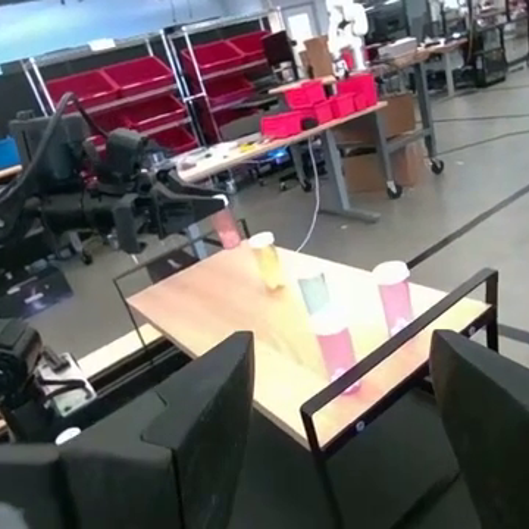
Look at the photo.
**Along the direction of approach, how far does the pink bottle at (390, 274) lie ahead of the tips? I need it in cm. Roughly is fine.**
25

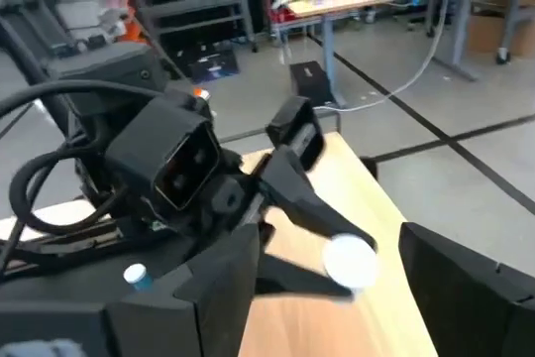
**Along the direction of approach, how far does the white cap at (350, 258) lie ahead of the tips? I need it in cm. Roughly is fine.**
5

